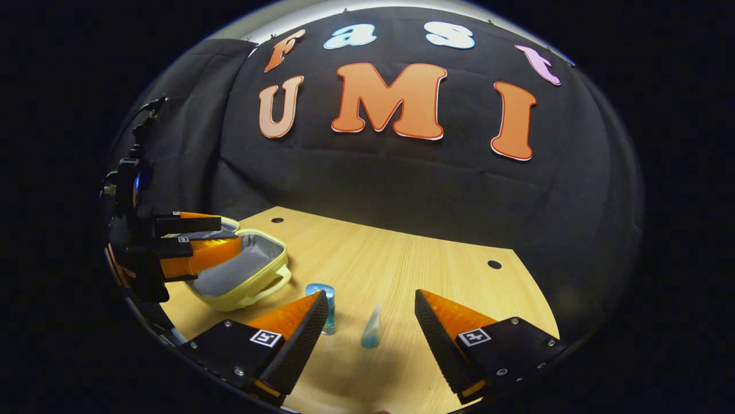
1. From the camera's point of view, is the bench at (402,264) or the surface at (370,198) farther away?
surface at (370,198)
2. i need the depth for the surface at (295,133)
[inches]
24.2
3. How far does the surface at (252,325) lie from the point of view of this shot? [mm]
76
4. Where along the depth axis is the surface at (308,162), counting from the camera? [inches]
25.8
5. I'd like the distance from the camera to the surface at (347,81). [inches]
18.5
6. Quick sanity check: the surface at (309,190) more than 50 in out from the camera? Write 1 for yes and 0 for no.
0
